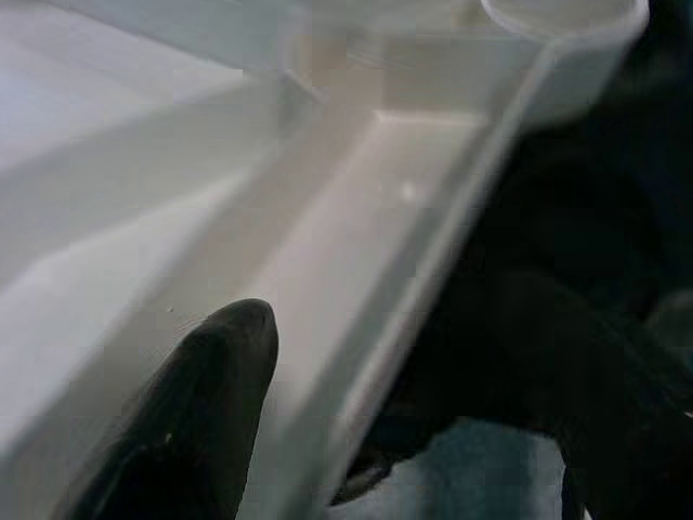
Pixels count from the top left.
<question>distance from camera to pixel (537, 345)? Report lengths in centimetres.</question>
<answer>8.5 centimetres.</answer>
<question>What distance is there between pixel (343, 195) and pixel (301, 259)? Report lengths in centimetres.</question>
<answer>3.1 centimetres.</answer>
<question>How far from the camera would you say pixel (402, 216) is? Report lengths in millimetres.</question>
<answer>160 millimetres.</answer>
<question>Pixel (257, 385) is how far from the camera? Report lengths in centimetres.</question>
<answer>8.4 centimetres.</answer>
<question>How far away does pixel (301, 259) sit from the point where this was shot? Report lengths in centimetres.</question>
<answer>15.0 centimetres.</answer>
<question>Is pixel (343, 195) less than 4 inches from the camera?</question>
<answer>Nope.</answer>
